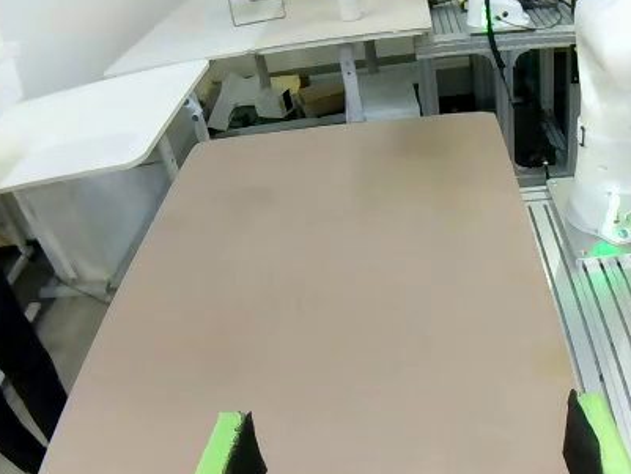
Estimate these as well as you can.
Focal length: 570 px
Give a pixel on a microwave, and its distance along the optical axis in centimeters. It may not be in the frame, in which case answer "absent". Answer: absent
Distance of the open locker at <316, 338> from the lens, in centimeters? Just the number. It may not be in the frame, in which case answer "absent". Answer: absent
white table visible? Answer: yes
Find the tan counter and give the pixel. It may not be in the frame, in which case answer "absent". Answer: <340, 314>
